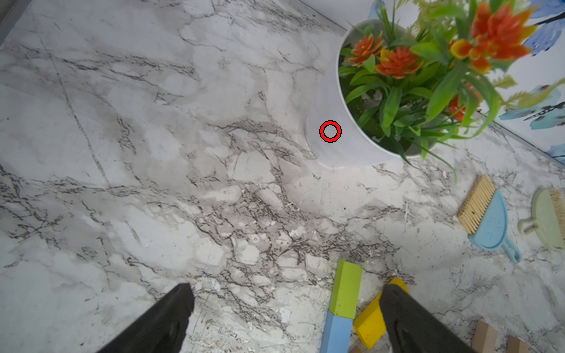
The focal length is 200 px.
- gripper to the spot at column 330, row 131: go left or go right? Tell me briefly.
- Should be right.
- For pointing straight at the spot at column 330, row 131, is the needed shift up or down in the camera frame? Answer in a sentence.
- Go up.
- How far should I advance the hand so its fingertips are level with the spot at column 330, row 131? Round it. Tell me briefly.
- The spot at column 330, row 131: 14 cm.
